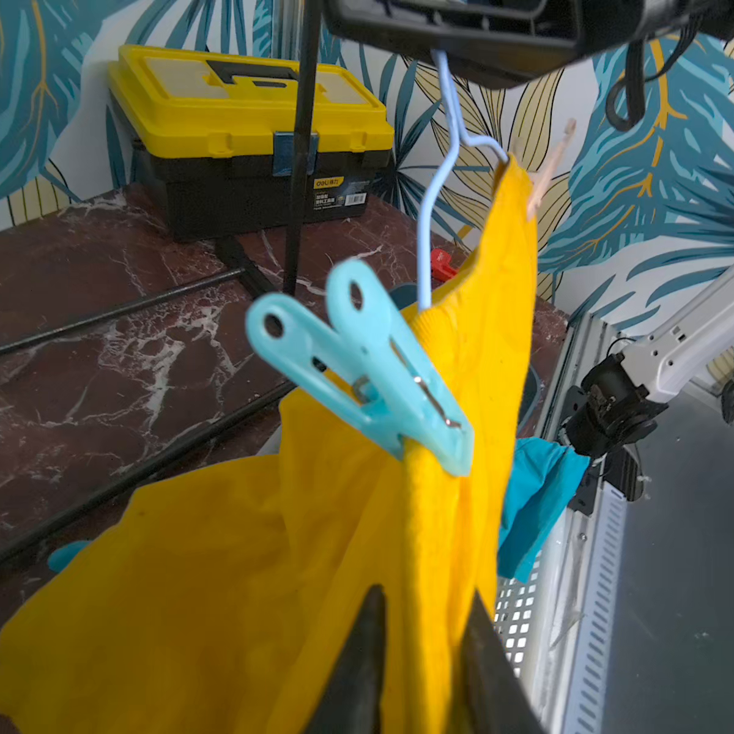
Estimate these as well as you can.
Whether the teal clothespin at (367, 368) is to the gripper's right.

no

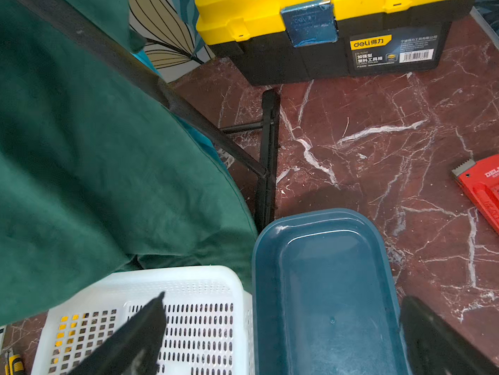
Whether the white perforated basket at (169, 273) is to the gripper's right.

no

